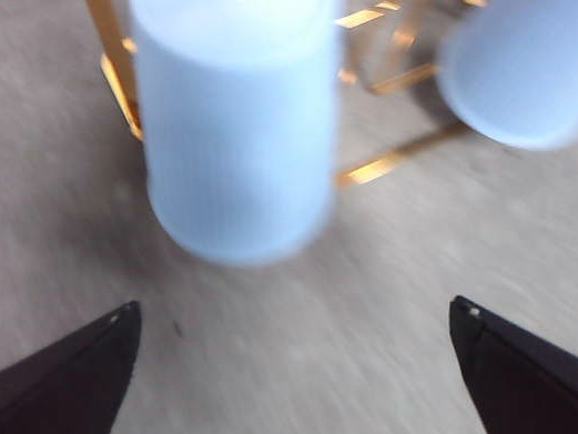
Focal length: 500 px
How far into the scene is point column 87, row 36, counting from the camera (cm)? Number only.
29.5
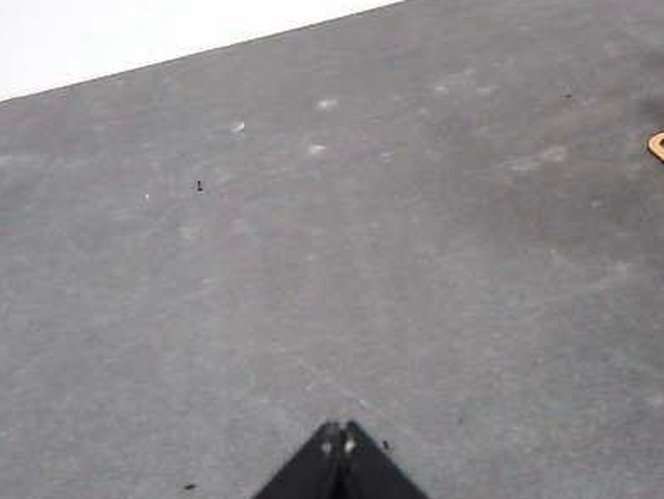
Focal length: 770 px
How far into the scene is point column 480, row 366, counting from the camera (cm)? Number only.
29.6
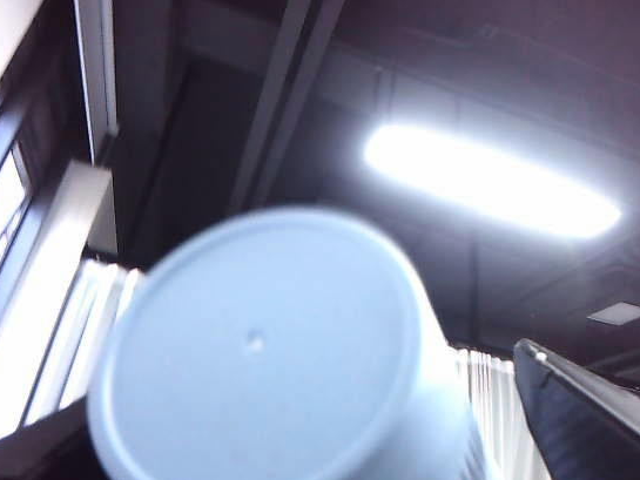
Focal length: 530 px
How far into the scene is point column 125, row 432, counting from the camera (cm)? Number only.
8.2
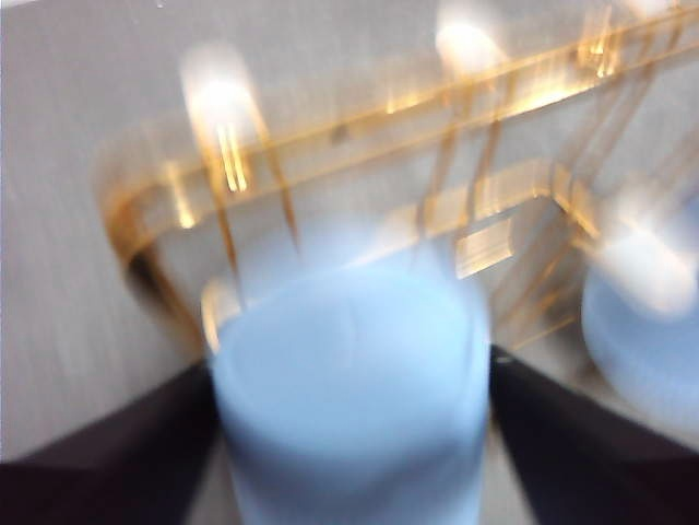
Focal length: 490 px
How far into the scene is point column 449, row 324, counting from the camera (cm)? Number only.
10.3
